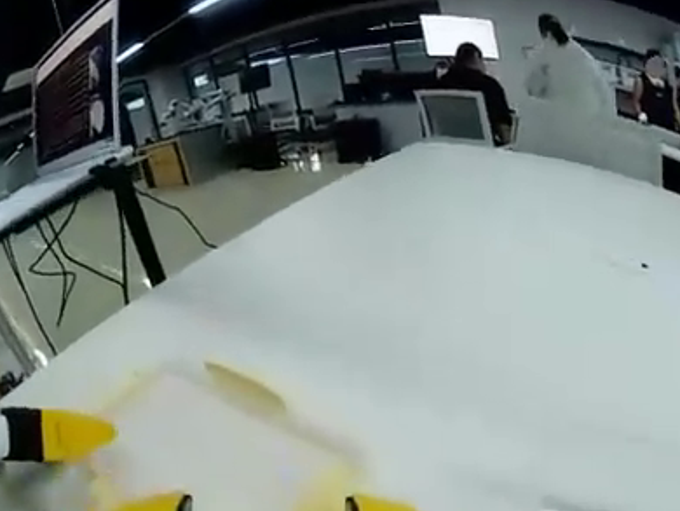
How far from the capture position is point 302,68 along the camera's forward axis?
4226mm

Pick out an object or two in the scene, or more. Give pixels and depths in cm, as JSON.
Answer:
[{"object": "container", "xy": [210, 457], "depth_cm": 16.8}]

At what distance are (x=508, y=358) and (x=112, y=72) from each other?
1.591 feet

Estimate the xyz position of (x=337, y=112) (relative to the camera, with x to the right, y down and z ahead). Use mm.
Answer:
(29, -1573, 3832)

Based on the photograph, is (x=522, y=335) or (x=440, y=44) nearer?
(x=522, y=335)

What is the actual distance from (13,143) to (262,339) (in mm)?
5499

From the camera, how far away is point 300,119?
4152 millimetres

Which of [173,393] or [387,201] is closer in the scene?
[173,393]

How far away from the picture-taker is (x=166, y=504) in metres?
0.077

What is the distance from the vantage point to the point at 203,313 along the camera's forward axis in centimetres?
30.9

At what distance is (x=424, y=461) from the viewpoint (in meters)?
0.161

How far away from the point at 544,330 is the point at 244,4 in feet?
17.351

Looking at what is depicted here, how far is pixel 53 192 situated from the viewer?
1.051ft

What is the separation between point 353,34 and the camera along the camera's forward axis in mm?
3819

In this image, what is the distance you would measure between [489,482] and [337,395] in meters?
0.104

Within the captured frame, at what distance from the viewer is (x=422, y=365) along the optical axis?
0.226 meters

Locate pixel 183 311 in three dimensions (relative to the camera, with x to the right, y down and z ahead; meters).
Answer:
(-0.144, 0.050, 0.315)

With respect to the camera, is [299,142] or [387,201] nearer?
[387,201]
